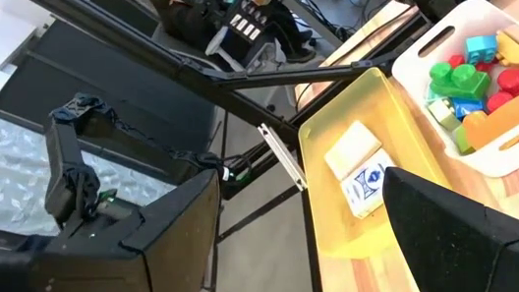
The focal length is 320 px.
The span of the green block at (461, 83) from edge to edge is 3.9 centimeters.
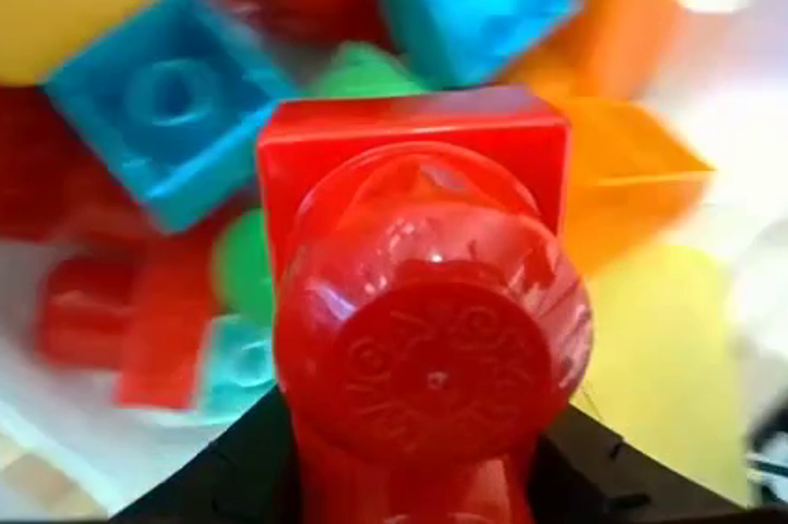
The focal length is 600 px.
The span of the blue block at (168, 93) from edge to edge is 3.7 centimeters.
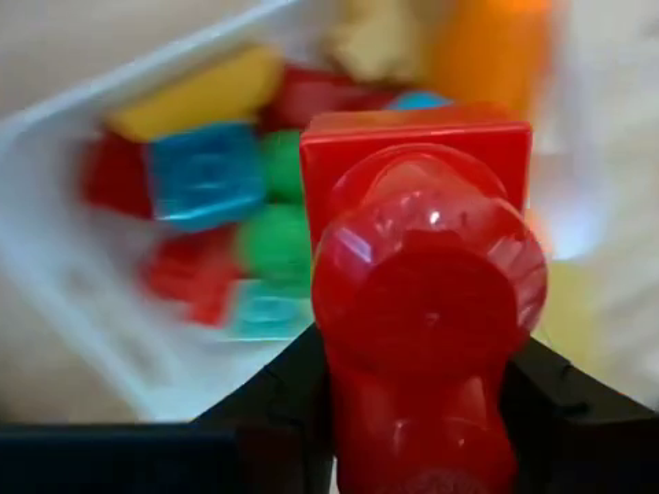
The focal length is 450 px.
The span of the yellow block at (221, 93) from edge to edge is 1.9 centimeters.
